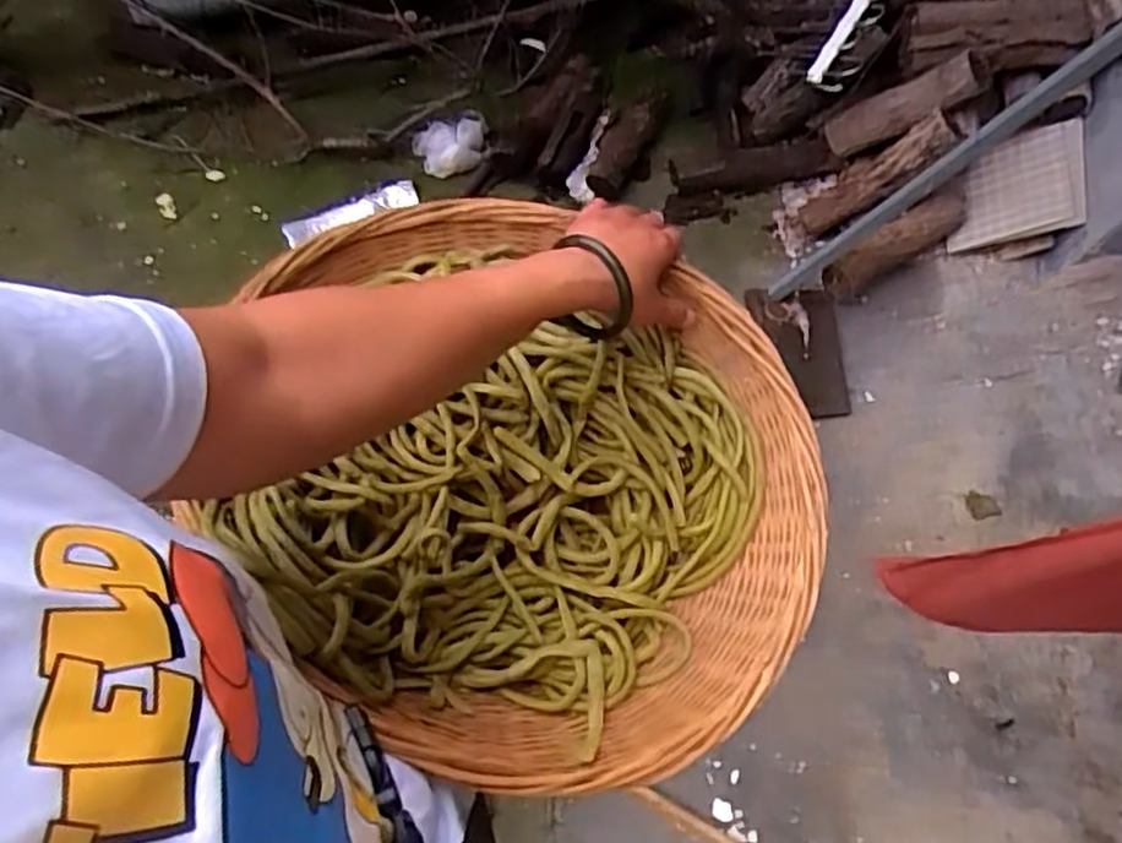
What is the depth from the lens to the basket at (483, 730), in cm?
57.5
